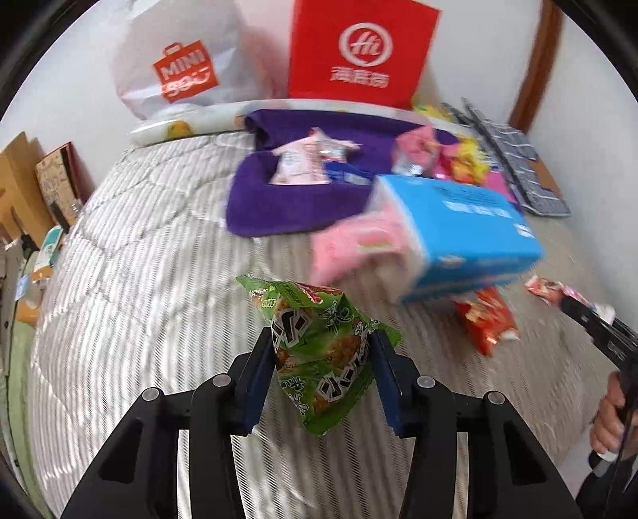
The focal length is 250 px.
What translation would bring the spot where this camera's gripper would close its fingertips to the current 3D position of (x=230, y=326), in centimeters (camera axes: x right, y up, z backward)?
(-6.0, 0.0, -1.6)

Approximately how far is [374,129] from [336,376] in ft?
1.178

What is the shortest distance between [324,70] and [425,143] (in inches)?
8.83

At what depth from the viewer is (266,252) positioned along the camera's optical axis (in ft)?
0.610

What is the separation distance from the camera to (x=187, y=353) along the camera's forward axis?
0.428ft

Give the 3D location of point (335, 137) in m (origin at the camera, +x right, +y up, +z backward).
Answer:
(0.016, 0.190, -0.308)

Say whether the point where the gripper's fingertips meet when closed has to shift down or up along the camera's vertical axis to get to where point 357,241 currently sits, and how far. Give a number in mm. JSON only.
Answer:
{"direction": "up", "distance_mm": 54}

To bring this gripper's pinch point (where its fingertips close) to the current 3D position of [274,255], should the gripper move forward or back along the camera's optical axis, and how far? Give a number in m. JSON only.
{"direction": "forward", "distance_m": 0.054}

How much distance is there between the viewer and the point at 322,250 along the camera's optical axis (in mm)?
165

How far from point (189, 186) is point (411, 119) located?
0.354 meters

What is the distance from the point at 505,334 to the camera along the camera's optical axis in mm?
148

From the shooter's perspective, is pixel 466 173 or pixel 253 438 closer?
pixel 253 438

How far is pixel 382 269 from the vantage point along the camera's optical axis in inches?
7.15

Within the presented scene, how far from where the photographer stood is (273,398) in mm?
124

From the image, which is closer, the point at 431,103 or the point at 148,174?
the point at 148,174

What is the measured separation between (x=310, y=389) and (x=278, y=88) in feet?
1.676

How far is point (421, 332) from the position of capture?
0.160 meters

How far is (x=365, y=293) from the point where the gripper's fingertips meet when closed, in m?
0.056

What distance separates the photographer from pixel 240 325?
0.486 ft

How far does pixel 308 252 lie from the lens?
0.191m

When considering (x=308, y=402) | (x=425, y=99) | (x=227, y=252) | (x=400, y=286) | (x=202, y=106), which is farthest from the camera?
(x=425, y=99)

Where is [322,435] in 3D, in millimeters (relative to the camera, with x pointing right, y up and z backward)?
(-1, -91, -115)

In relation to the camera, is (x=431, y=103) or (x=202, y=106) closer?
(x=202, y=106)

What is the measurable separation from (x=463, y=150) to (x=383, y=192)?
151 millimetres

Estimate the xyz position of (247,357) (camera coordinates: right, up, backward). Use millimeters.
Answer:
(-30, -33, -88)

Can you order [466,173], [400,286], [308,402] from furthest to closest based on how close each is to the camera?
[466,173], [400,286], [308,402]
